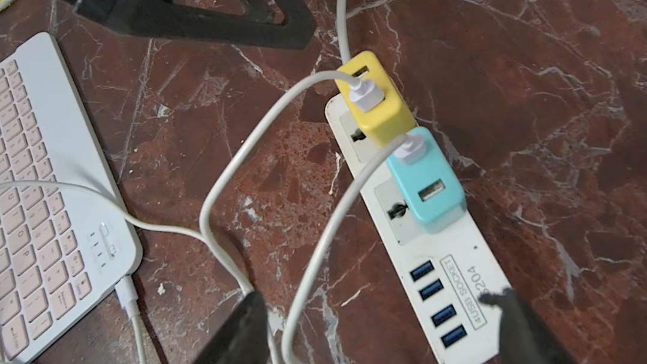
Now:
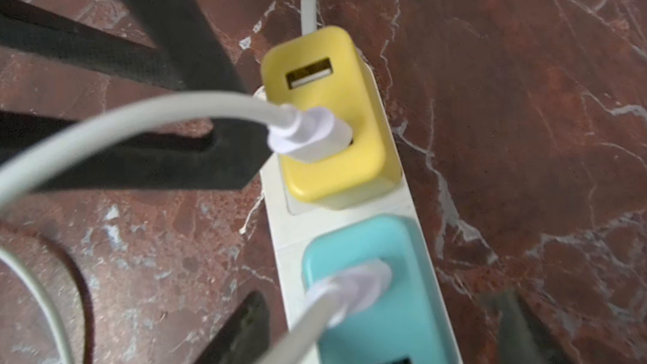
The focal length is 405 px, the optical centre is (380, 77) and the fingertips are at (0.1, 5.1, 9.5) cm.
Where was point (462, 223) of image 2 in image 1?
[461, 157]
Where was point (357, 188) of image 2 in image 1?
[392, 120]
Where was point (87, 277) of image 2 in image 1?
[241, 241]
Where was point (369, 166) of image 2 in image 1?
[398, 107]
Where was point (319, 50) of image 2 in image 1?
[359, 63]
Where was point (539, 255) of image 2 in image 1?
[510, 164]
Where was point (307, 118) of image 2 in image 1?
[363, 83]
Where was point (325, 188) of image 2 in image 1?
[376, 123]
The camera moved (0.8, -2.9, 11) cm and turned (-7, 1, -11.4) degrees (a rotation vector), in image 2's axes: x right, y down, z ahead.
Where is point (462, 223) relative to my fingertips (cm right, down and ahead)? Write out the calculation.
Match in image 1: (461, 157)
Lens distortion: small
Without the rotation = (461, 157) rotated by (7, -1, 11.4) degrees = (440, 120)
Shift in y = 120 - 223 = -103 px
Pixels from centre = 120 - 77 = 43 px
Depth = (focal length * move down - pixels from centre * move ahead) / shift = (405 * (-2.9) - 43 * 11) / (-103) = (-1174.5 - 473) / (-103) = -1647.5 / (-103) = 16.0 cm
Right of the camera: about 3.2 cm
Down from the camera: about 5.4 cm
Offset = (right, down, depth) - fingertips = (3.2, 5.4, 16.0) - (0.1, 5.1, 9.5) = (3.1, 0.3, 6.5) cm
Is that point where the fingertips would close? no
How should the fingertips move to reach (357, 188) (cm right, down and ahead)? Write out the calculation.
Match in image 1: (392, 120)
Lens distortion: small
Without the rotation = (392, 120) rotated by (7, -1, 11.4) degrees = (381, 71)
Shift in y = 71 - 188 = -117 px
Pixels from centre = 71 - 77 = -6 px
Depth = (focal length * move down - pixels from centre * move ahead) / shift = (405 * (-2.9) - (-6) * 11) / (-117) = (-1174.5 - (-66)) / (-117) = -1108.5 / (-117) = 9.5 cm
Right of the camera: about -0.5 cm
Down from the camera: about 2.4 cm
Offset = (right, down, depth) - fingertips = (-0.5, 2.4, 9.5) - (0.1, 5.1, 9.5) = (-0.6, -2.7, 0.0) cm
Is that point where the fingertips would close? no
